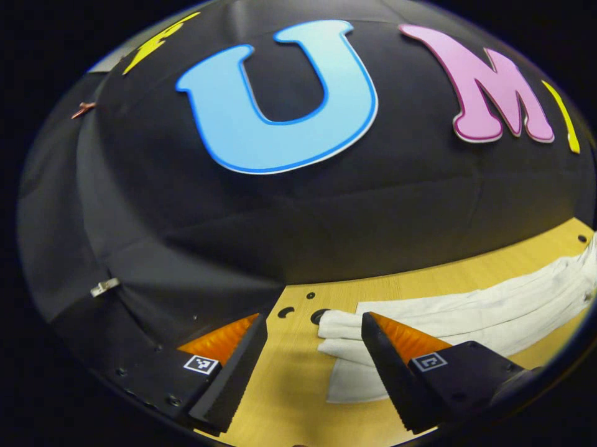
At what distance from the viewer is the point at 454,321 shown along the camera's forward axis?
8.90 inches

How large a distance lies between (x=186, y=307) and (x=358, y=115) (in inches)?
25.28

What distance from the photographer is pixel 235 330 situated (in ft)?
0.361

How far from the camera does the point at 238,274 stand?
47.7cm

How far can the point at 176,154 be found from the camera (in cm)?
32.1

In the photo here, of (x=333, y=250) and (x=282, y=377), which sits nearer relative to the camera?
(x=282, y=377)

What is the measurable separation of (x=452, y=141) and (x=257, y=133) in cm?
30.4

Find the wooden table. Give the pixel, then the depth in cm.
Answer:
(294,372), 25.2 cm

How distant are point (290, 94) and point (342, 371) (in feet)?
1.618

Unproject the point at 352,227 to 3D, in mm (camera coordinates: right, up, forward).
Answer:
(96, -8, 343)

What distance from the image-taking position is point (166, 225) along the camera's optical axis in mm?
425

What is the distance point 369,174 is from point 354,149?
4.8cm

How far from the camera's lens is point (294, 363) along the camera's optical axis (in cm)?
27.4

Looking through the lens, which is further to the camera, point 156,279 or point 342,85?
point 156,279

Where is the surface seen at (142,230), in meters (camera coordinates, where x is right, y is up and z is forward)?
(-0.426, -0.018, 0.420)

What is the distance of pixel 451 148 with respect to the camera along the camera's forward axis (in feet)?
0.722

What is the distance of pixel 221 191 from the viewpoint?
1.136 feet

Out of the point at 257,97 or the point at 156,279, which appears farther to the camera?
the point at 156,279
